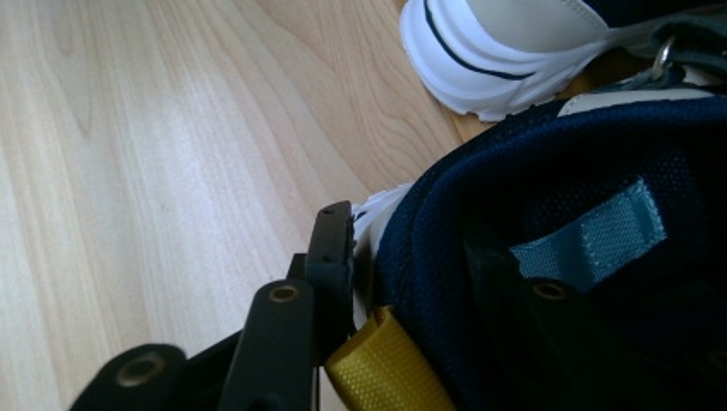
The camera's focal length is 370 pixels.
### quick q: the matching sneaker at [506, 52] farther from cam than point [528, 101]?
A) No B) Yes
A)

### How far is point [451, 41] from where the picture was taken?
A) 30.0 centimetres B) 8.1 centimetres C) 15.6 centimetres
C)

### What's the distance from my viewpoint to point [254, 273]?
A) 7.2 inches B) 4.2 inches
A)

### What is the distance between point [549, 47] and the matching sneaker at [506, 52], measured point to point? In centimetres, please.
1.6 centimetres

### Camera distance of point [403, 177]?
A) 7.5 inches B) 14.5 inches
A)

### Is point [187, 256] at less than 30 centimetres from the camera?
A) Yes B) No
A)

